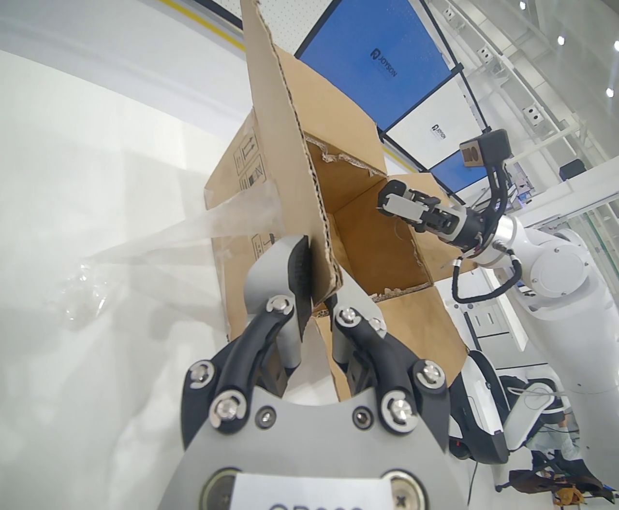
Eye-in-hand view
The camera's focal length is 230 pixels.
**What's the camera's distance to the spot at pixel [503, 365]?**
2.310 meters

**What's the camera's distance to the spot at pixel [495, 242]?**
0.290 meters

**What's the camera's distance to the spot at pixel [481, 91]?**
5.611 meters

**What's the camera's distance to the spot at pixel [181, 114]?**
1.085 meters

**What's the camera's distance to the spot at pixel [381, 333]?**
0.083 meters

